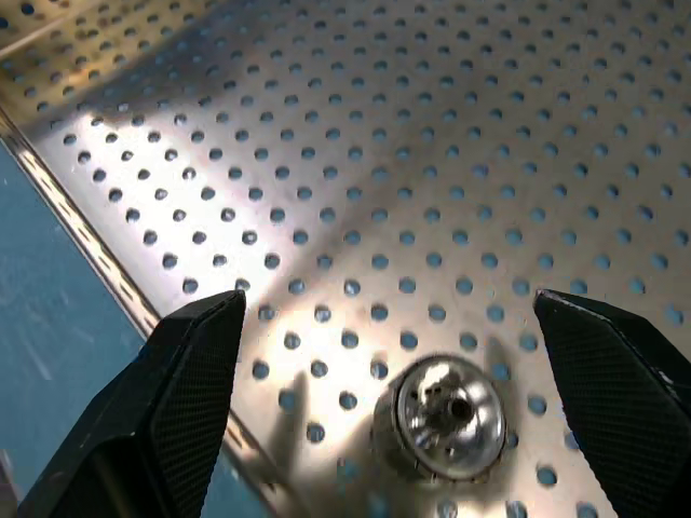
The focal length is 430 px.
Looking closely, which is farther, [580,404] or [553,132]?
[553,132]

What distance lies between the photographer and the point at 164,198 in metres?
0.18

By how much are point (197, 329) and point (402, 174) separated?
12.4cm

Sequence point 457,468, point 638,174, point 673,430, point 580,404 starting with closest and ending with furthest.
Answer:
point 673,430 < point 580,404 < point 457,468 < point 638,174

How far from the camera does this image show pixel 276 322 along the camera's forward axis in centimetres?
15.4

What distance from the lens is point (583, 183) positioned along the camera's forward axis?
0.17 metres

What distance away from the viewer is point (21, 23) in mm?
226

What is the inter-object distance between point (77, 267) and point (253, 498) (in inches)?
3.99

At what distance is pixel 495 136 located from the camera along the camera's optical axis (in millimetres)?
185

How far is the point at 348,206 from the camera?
0.17m

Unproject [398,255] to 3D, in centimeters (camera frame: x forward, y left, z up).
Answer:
(16.3, -2.3, 0.2)

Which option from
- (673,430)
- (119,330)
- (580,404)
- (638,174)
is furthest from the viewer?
(638,174)

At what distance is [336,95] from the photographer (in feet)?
0.65

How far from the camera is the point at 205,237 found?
6.77 inches

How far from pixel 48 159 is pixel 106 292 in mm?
83

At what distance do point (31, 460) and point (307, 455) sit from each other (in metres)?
0.08

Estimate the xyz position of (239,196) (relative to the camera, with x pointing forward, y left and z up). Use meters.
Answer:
(0.175, 0.041, 0.026)

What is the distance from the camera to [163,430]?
6.2cm

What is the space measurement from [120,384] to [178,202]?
12.6 centimetres

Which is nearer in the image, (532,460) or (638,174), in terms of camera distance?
(532,460)

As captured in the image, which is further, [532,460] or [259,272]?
[259,272]

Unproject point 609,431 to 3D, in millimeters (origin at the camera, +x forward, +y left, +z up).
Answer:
(73, -47, -29)

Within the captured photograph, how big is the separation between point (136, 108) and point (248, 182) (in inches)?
2.79
